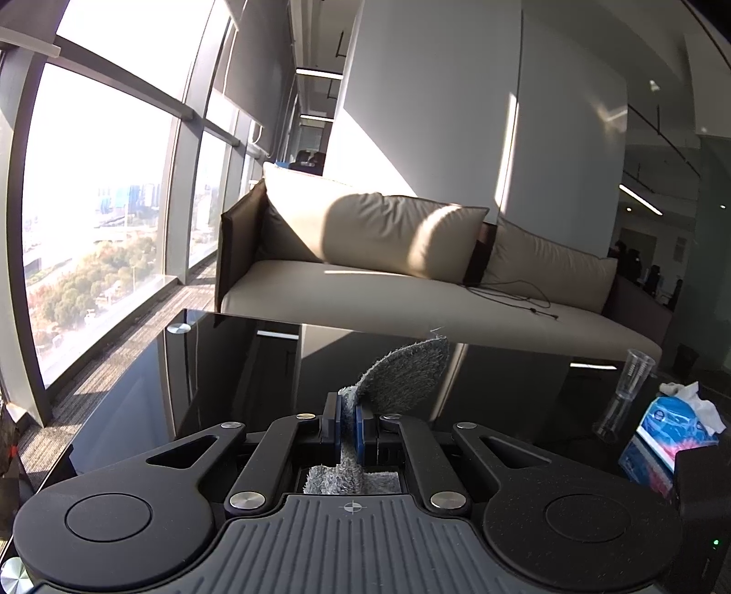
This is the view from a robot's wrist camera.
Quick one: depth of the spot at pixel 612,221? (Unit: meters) 1.73 meters, roughly.
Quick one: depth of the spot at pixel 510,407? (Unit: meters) 0.45 meters, roughly.
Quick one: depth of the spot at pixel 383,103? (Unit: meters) 1.45 meters, roughly.
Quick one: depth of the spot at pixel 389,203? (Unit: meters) 1.37 meters, roughly.
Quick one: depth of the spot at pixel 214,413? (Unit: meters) 0.35 meters, roughly.
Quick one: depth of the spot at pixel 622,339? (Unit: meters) 1.15 meters, roughly.
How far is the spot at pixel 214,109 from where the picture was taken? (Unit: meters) The depth is 2.08 meters.
